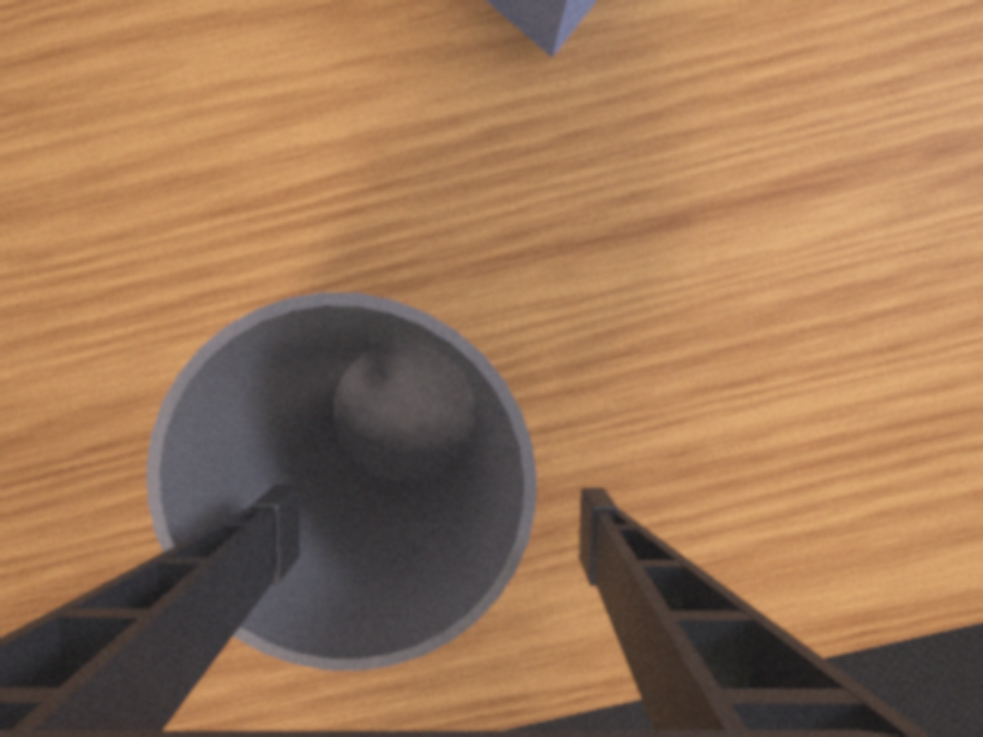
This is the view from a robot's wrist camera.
For the fingers to line up with the cup, the hand should shift four centimetres left.
The horizontal and vertical correction to target the spot at (x=571, y=313) is five centimetres right and five centimetres up.
The in-plane displacement between the gripper axis and the spot at (x=671, y=294) amounts to nine centimetres right and six centimetres up.
The distance separating the spot at (x=830, y=499) from the fingertips is eighteen centimetres.
